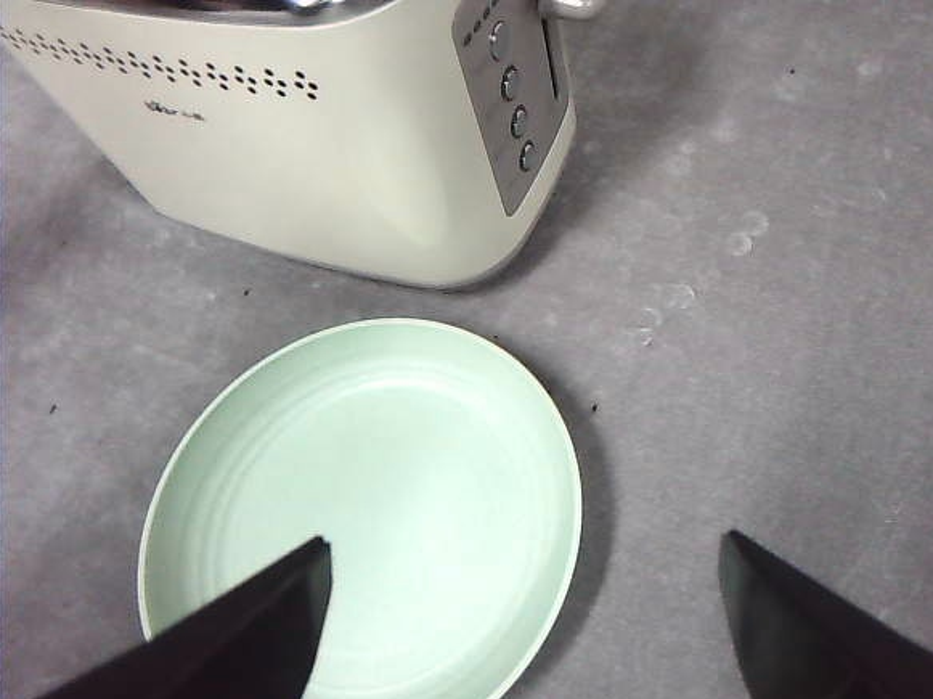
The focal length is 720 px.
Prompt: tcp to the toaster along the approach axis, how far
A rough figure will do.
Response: 197 mm

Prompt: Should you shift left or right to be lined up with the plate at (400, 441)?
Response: left

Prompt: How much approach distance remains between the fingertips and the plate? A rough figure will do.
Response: 219 mm

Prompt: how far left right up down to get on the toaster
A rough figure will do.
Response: 59 mm to the left, 59 mm up

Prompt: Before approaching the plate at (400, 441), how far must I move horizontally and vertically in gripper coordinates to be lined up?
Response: 62 mm to the left, 84 mm down

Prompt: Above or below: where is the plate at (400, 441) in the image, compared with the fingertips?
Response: above

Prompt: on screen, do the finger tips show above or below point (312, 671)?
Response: above

